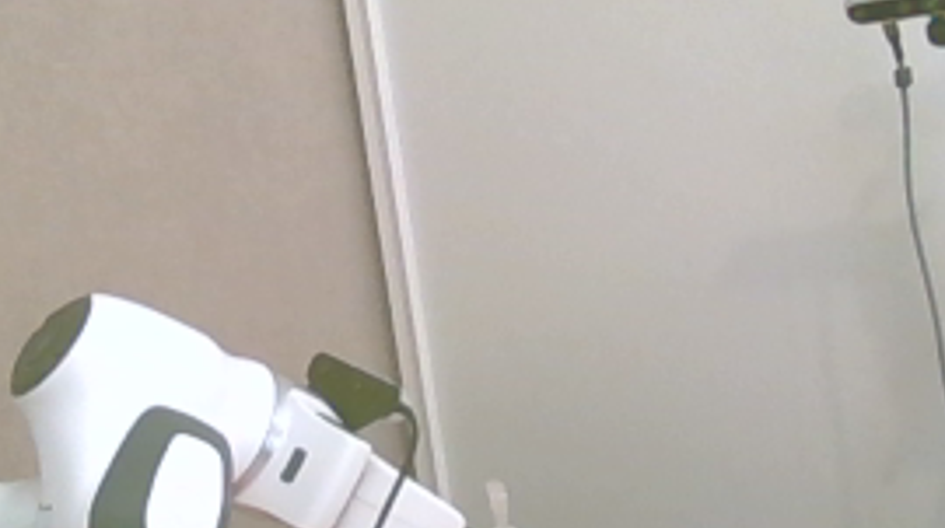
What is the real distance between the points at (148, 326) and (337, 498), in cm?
14.4
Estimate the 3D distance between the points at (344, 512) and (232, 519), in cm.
11.1
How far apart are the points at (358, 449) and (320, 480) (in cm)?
2.9
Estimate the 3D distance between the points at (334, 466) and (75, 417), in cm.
14.6
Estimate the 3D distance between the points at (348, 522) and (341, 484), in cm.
2.6
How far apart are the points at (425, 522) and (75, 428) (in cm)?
20.7
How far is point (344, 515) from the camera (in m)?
0.805
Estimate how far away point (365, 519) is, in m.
0.803
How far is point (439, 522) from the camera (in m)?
0.823
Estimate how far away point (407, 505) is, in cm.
81.0
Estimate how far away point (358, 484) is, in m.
0.807
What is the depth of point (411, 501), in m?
0.811
